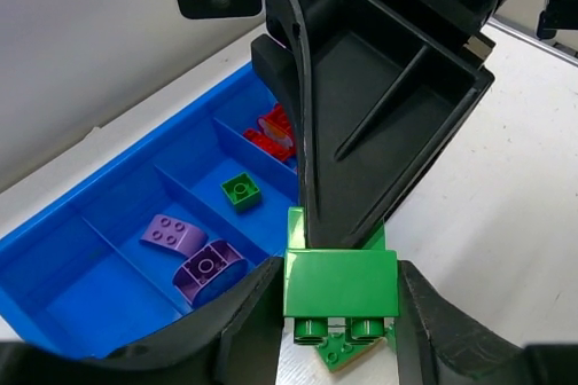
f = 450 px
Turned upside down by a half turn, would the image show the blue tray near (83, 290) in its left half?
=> no
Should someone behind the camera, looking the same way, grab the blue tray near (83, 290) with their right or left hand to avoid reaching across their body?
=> left
